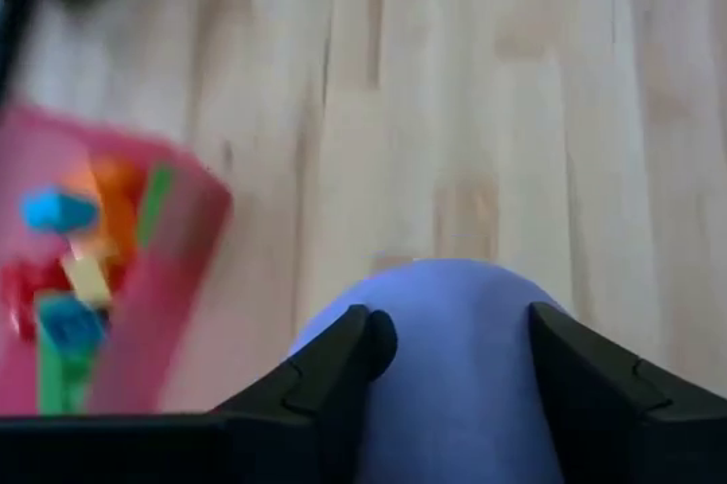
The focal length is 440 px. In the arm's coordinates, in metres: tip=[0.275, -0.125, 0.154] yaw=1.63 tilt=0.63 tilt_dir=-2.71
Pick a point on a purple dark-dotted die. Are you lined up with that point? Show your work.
Purple dark-dotted die: at (446, 402)
Where the gripper would land if lowered straight down: (450, 321)
Error right in the picture ≈ 0.003 m
Error up in the picture ≈ -0.016 m
Picture right, in the arm's axes = (cos(yaw), sin(yaw)) = (cos(1.63), sin(1.63)) = (-0.059, 0.998)
Picture up, in the arm's axes = (-sin(yaw), cos(yaw)) = (-0.998, -0.059)
Move = error right × picture right + error up × picture up = 0.003 × (-0.059, 0.998) + (-0.016) × (-0.998, -0.059) = (0.016, 0.004) m
Target = tip + move = (0.275, -0.125) + (0.016, 0.004) = (0.291, -0.121) m
Length of the move = √(0.016² + 0.004²) = 0.016 m
Lined up (within 0.02 m)? 0.016 < 0.02, so yes
